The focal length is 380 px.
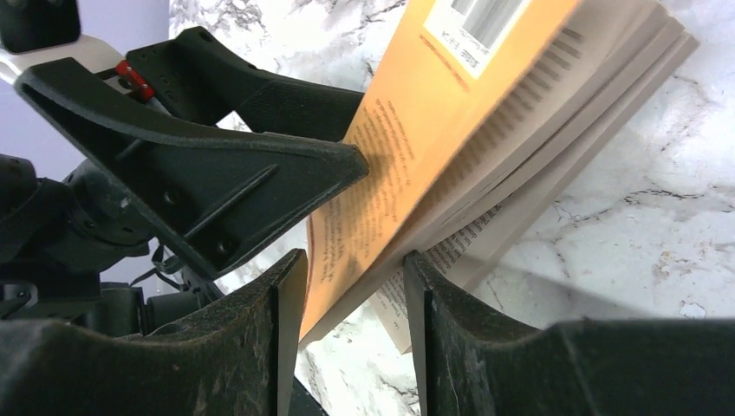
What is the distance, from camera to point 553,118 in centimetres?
11.8

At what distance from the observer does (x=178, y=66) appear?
7.90 inches

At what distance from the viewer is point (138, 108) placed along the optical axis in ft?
0.458

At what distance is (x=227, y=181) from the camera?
151 mm

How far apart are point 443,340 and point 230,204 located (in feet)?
0.360

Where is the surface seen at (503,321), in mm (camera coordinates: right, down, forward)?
(27, 23, 77)

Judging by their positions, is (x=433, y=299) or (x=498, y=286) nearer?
(x=433, y=299)

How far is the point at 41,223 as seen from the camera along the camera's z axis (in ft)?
0.633

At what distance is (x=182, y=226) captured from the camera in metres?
0.151

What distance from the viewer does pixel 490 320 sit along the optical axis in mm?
78

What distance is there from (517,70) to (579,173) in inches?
2.03

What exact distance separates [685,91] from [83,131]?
0.201 meters

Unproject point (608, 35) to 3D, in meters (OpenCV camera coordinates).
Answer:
(0.068, -0.050, 0.106)

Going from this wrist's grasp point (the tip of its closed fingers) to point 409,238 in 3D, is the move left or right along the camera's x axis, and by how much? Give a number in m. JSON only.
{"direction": "right", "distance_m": 0.022}

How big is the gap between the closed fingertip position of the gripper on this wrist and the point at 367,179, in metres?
0.035

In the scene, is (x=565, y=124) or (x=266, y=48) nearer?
(x=565, y=124)

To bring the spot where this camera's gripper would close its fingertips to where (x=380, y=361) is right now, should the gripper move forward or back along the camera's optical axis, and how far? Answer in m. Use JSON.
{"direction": "forward", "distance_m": 0.078}

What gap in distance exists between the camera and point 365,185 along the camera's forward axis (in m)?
0.163

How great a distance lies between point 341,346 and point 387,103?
17.0cm

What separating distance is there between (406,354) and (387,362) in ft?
0.061

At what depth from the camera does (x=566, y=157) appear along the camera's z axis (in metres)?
0.135

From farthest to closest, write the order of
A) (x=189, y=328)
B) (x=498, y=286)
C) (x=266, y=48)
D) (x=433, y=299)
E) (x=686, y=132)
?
1. (x=266, y=48)
2. (x=498, y=286)
3. (x=686, y=132)
4. (x=433, y=299)
5. (x=189, y=328)

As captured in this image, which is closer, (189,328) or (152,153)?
(189,328)

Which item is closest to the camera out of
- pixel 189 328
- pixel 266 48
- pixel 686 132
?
pixel 189 328

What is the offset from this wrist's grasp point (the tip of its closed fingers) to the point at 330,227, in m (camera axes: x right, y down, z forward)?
(-0.012, -0.010, 0.030)

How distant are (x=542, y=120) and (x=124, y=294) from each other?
1.506 ft

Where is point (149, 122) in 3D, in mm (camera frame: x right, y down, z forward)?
(-81, -32, 137)
